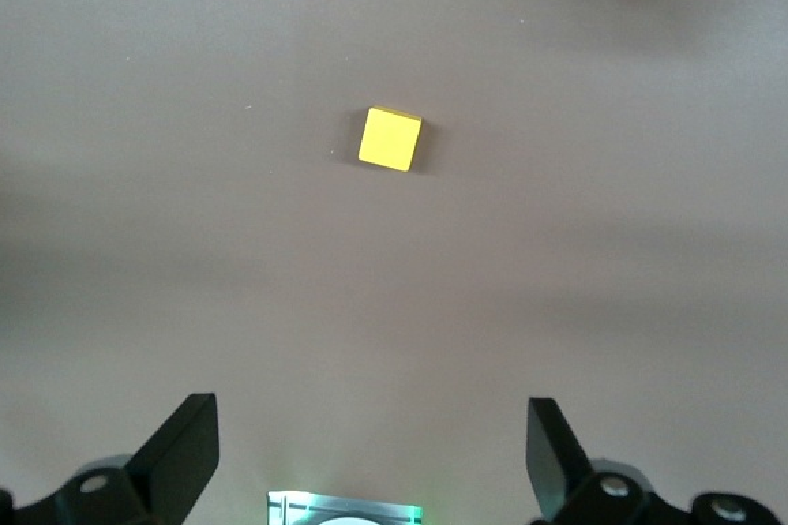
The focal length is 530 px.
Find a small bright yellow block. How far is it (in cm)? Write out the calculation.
Position in the image: (391, 131)
Opposite edges: (383, 165), (396, 112)
Size in pixels = √((396 - 383)² + (165 - 112)²) = 55 px
True size ≈ 5.1 cm
Distance from the camera = focal length × true size / size in pixels = 530 × 5.1 / 55 = 49.1 cm
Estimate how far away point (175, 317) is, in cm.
60.7
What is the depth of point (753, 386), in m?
0.60
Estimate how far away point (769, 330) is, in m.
0.58
